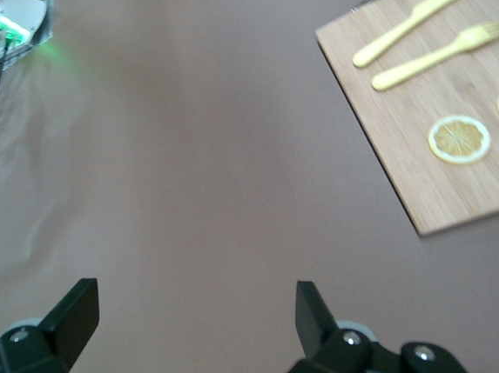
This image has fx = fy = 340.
Question: Does the cutting board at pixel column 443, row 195 lie on the left-hand or right-hand side of the gripper?
(A) left (B) right
Answer: (B)

Question: How far back from the lens is the cutting board?
(A) 14.4 centimetres (B) 23.3 centimetres (C) 37.7 centimetres
Answer: (C)

